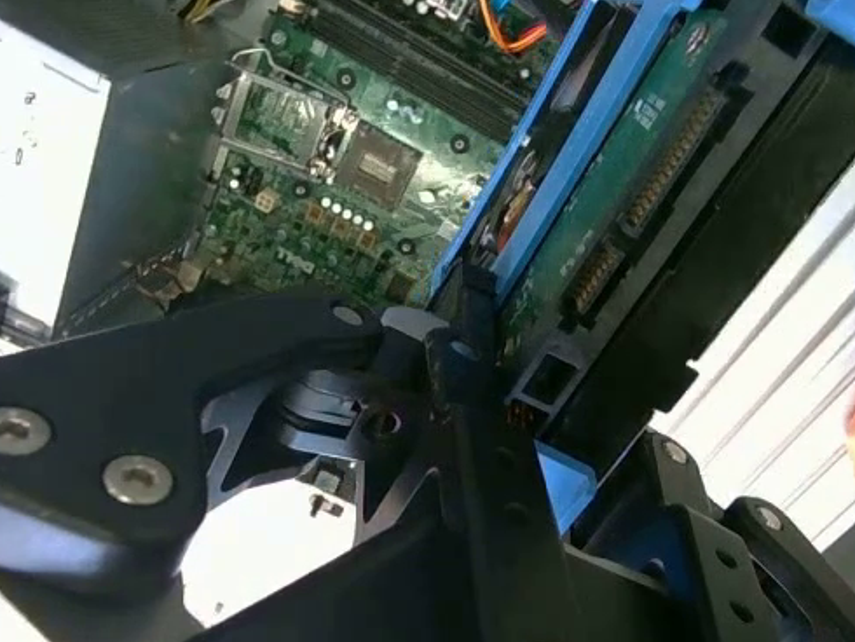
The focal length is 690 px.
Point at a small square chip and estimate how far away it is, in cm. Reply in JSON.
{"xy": [379, 166], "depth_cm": 42.3}
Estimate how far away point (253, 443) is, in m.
0.107
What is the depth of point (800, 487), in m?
0.544
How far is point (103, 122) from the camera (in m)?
0.285
